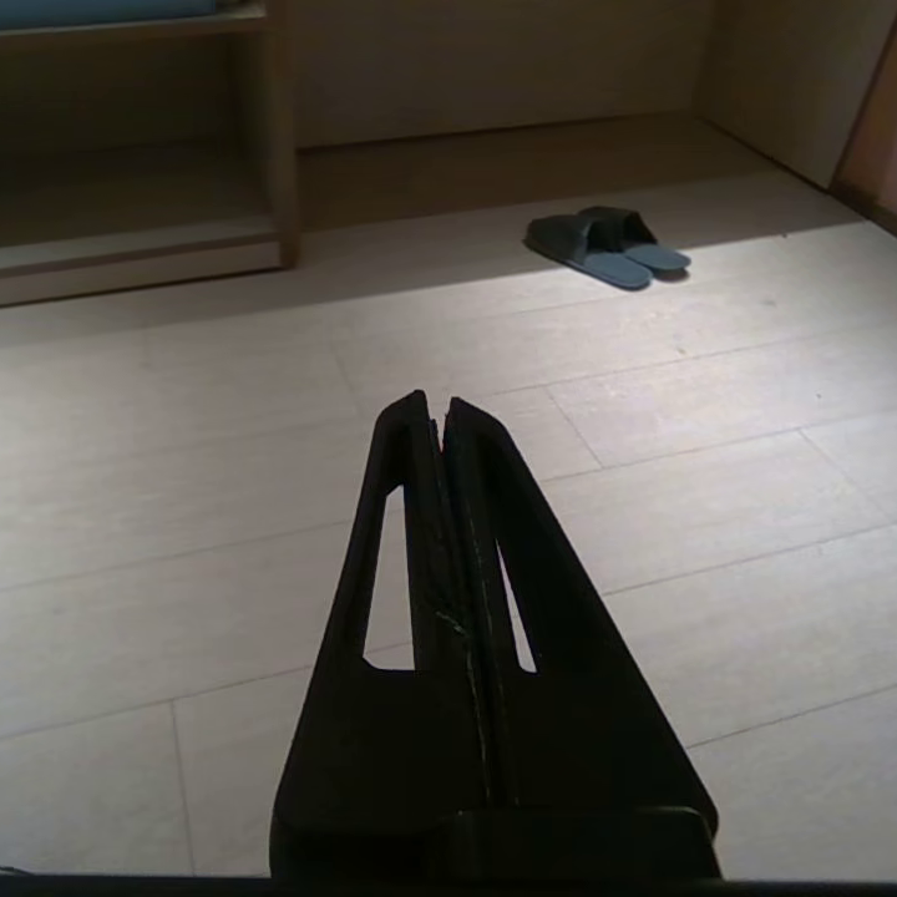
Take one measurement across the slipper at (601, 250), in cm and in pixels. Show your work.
Real size ≈ 25.0 cm
Edges: (531, 222), (651, 271)
Size in pixels = √((651 - 531)² + (271 - 222)²) = 130 px
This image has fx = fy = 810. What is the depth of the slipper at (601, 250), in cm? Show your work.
Depth = focal length · real size / size in pixels = 810 · 25.0 / 130 = 155.8 cm
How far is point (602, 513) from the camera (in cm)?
103.4
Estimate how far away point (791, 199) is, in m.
1.721
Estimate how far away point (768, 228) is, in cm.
162.2
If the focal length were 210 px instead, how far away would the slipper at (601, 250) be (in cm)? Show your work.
Depth = focal length · real size / size in pixels = 210 · 25.0 / 130 = 40.4 cm
